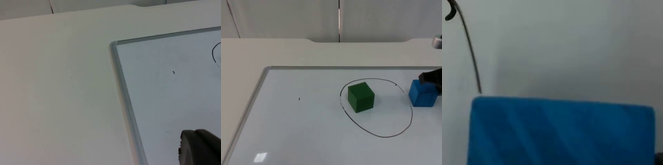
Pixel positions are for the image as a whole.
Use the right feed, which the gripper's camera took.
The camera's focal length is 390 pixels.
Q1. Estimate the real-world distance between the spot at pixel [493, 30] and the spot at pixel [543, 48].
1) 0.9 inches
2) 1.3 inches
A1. 1)

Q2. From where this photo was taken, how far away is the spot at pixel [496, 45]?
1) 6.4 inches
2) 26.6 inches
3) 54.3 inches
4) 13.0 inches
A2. 1)

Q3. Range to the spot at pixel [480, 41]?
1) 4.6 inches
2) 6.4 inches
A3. 2)

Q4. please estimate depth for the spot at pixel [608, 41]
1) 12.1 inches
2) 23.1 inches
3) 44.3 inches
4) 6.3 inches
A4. 4)

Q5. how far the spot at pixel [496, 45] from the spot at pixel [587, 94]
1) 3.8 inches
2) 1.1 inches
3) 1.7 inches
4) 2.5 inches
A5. 3)

